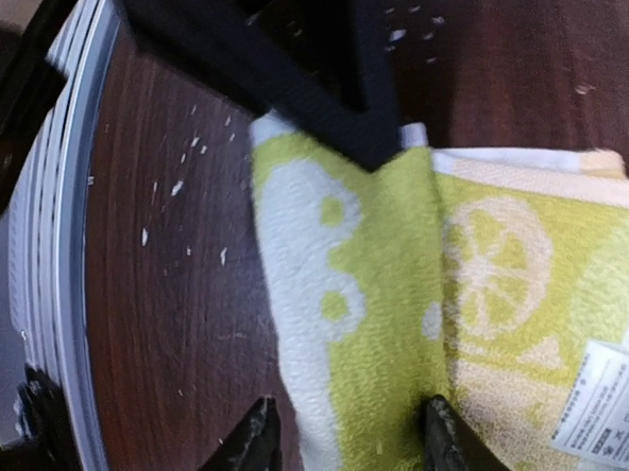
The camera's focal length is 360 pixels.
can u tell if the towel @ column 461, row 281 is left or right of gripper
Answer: right
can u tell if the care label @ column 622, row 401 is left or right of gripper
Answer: right
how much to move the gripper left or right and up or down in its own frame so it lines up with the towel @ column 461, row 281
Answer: right 1.2 inches / up 1.3 inches
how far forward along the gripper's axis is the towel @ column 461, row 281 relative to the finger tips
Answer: approximately 0.8 inches
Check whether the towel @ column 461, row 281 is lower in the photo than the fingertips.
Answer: no
